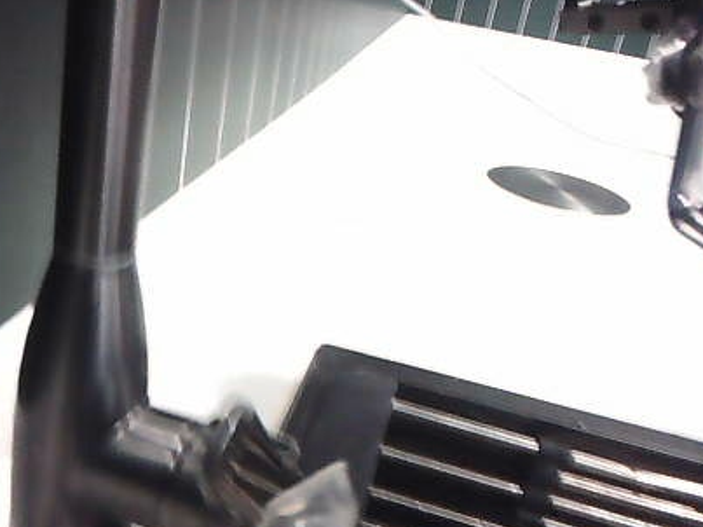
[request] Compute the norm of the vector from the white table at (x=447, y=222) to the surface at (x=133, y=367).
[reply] 55.7 cm
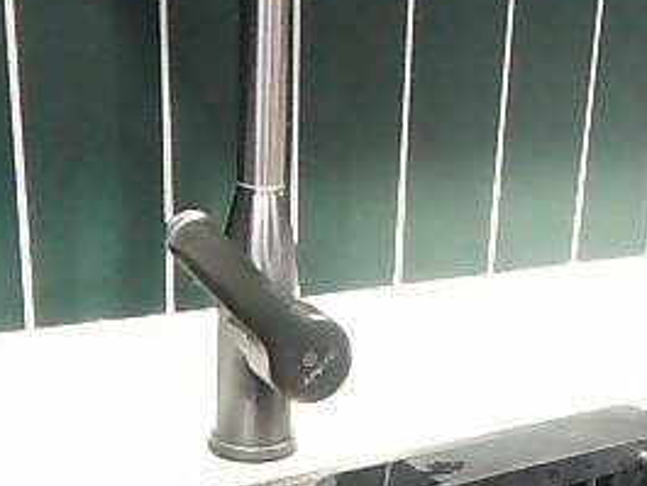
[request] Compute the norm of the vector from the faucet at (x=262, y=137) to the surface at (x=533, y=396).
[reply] 26.0 cm
